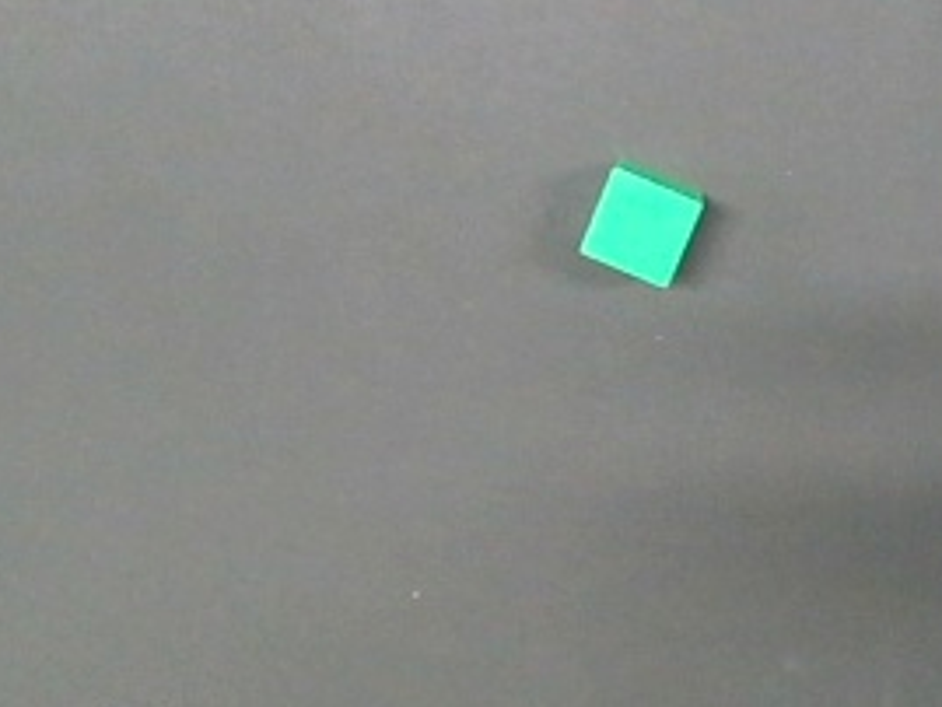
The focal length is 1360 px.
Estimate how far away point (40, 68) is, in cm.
52.9
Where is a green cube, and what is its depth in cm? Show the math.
Pixel: (646, 218)
Edge pixels: (596, 205), (689, 245)
Size in pixels = sqrt((689 - 596)^2 + (245 - 205)^2) = 101 px
Physical size: about 3.9 cm
Depth = focal length * physical size / size in pixels = 1360 * 3.9 / 101 = 52.5 cm
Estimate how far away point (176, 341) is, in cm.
54.8
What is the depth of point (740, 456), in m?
0.551
